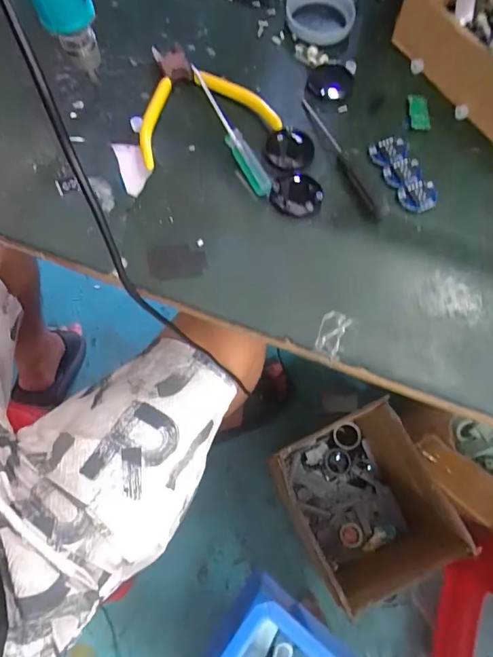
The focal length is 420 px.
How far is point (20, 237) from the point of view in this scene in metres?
0.30

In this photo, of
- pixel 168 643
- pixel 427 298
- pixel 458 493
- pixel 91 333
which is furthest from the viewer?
pixel 91 333

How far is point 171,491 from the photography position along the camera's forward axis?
47.1 cm

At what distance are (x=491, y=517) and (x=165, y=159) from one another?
79.2 centimetres

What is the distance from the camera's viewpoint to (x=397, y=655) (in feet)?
2.80

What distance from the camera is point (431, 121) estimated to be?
1.117 feet

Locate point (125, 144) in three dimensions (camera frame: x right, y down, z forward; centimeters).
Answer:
(-9.3, -14.2, 32.8)

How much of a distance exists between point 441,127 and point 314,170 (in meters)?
0.12

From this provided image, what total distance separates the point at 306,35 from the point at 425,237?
0.20m

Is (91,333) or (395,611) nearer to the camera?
(395,611)

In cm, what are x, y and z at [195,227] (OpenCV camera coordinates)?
(-3.7, -7.3, 30.4)

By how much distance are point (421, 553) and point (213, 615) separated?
0.45 m

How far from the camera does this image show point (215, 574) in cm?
90.3

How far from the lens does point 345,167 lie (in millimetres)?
320

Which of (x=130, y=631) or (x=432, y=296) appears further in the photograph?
(x=130, y=631)

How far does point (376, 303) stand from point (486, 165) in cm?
15.5

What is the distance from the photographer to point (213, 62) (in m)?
0.36

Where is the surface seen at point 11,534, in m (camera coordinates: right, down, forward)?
(-0.207, 0.181, 0.374)

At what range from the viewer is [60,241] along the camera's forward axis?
0.29m

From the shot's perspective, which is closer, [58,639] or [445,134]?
[445,134]

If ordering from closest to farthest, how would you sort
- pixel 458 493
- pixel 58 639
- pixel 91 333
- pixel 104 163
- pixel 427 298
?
1. pixel 427 298
2. pixel 104 163
3. pixel 58 639
4. pixel 458 493
5. pixel 91 333

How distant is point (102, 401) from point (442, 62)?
455 millimetres

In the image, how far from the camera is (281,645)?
54.7 centimetres
